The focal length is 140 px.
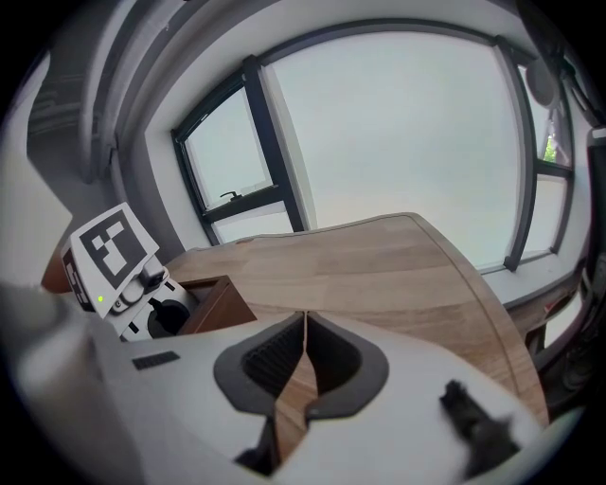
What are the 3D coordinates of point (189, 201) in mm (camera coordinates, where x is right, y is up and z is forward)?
(-1027, 358, 1039)

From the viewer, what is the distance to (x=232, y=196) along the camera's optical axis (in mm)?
1024

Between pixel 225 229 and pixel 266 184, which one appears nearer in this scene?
pixel 266 184

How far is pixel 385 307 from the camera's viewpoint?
0.164 metres

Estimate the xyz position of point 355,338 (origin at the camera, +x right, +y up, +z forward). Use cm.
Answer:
(2.5, -4.9, 6.2)

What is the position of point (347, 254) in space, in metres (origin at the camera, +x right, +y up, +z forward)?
(0.091, -0.028, 0.305)

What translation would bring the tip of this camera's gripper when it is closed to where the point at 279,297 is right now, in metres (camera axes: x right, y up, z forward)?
(-0.039, -0.046, 0.133)

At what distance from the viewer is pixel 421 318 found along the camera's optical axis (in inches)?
5.10

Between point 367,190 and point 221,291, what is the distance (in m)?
0.844

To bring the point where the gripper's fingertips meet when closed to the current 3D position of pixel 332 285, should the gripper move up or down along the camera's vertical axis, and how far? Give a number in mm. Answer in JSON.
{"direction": "down", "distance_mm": 21}

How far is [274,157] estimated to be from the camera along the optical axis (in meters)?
0.725

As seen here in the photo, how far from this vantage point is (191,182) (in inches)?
39.76

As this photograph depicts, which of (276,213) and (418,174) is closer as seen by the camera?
(418,174)

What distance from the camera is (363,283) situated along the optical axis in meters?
0.216

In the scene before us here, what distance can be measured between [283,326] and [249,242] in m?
0.578

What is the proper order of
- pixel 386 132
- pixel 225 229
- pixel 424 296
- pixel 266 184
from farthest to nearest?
pixel 225 229 → pixel 266 184 → pixel 386 132 → pixel 424 296

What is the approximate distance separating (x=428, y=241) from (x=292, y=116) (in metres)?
0.908

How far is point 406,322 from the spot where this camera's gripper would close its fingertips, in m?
0.136

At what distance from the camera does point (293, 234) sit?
0.521 metres

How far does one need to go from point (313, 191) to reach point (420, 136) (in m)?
0.694

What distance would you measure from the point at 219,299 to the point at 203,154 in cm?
134.1

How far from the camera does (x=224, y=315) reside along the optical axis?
12.9 centimetres

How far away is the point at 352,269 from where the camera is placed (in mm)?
254

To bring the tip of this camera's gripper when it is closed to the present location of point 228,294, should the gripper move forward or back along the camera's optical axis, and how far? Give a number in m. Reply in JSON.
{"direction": "forward", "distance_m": 0.037}

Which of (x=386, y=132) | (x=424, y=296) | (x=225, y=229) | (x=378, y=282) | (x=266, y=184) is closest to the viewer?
(x=424, y=296)

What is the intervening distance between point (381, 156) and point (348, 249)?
657 millimetres

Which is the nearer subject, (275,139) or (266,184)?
(275,139)
